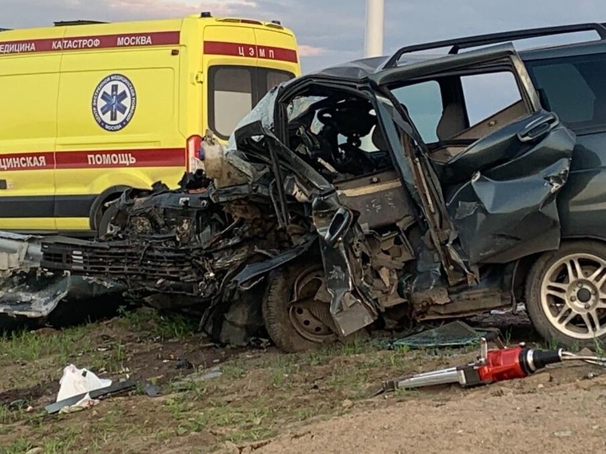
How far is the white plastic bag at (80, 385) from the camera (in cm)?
678.9
